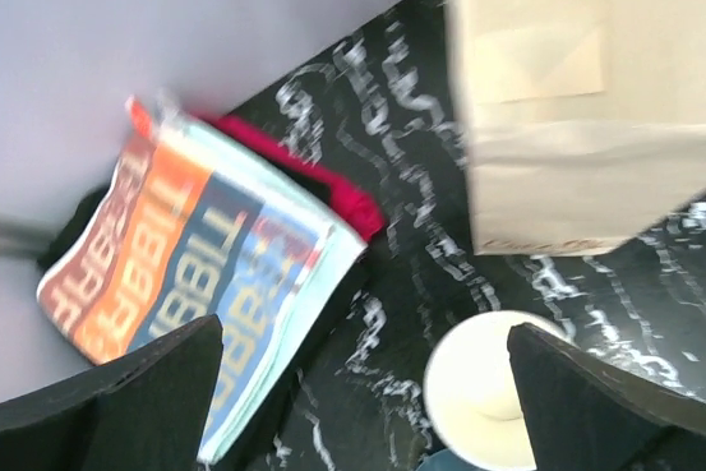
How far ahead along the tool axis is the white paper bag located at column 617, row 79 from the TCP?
approximately 7.9 cm
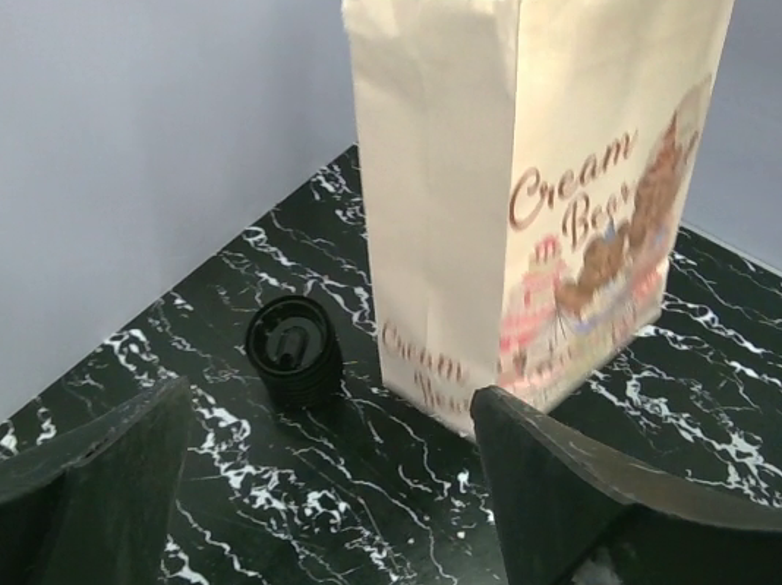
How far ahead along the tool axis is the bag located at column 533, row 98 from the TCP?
approximately 15.1 cm
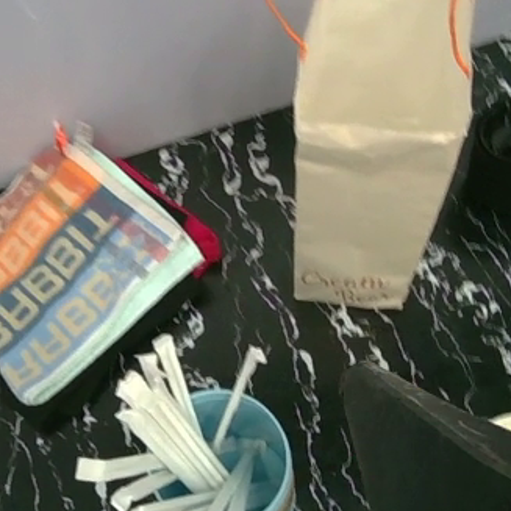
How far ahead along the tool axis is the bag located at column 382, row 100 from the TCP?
approximately 29.4 cm
